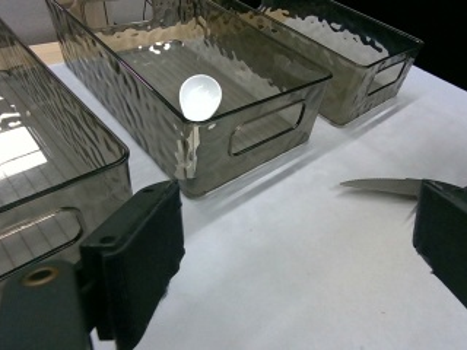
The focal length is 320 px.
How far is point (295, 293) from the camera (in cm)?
21.3
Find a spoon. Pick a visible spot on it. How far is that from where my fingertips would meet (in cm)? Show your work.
Where the fingertips would meet: pixel (301, 195), depth: about 11.4 cm
Spoon: pixel (200, 89), depth: about 32.8 cm
Ahead = object depth - fingertip depth = 32.8 - 11.4 = 21.4 cm
Right of the fingertips: about -8.6 cm
Down from the fingertips: about -9.6 cm
Straight-line distance = sqrt(ahead^2 + right^2 + down^2) = sqrt(21.4^2 + (-8.6)^2 + (-9.6)^2) = 25.0 cm
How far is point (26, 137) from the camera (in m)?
0.263
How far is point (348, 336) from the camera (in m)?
0.199
